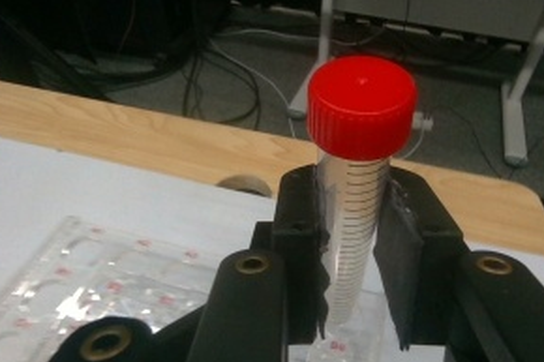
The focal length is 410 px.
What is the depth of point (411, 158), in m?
1.30
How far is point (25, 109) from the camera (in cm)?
40.9
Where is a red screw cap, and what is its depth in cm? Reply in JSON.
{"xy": [362, 90], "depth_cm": 6.8}
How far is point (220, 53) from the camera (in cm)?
175.8
